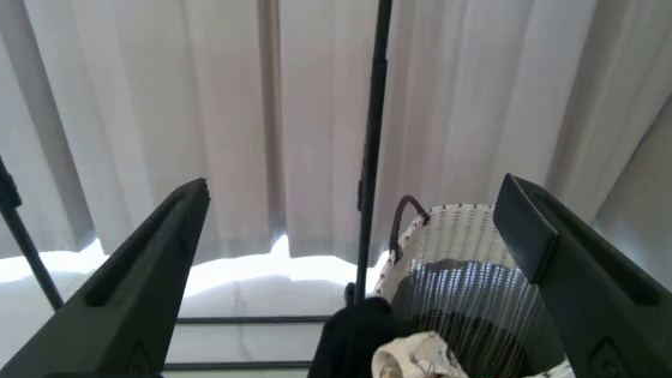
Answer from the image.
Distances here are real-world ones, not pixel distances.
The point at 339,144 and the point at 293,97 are 7 inches apart.
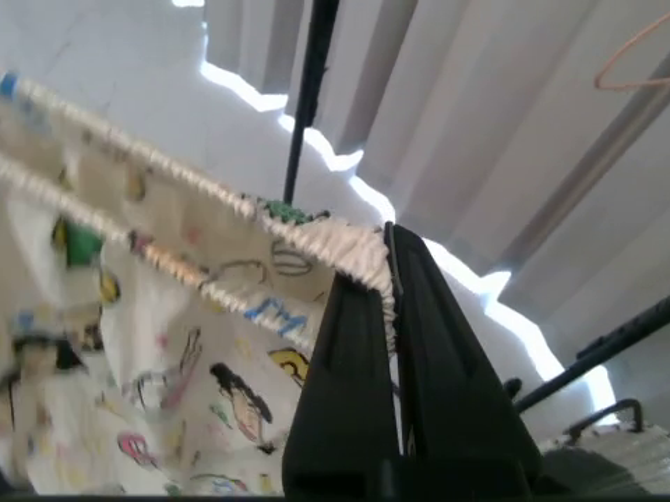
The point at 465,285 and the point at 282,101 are 36 inches apart.
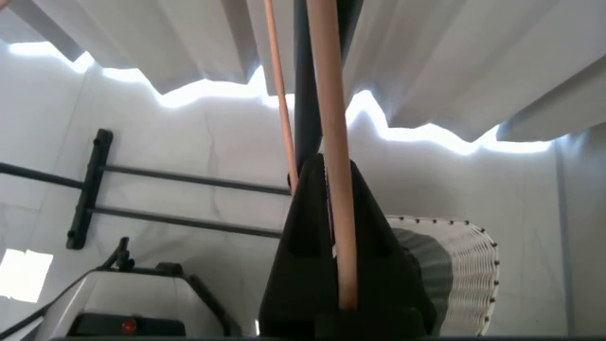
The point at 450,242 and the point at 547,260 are 22 inches apart.
